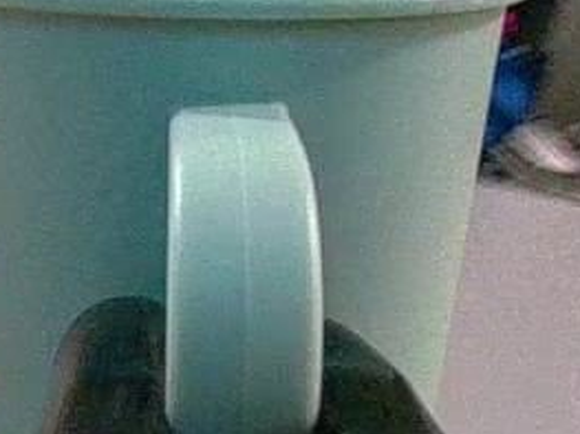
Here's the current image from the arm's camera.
**how far away is the pale green plastic mug @ (219, 205) from the camera in this shot**
3.0 in.

**Where along the depth axis is the spot at (62, 221), counting from the camera?**
4.1 in.

**State how much farther from the camera the spot at (453, 51) is than the spot at (305, 247).**
1.3 in.

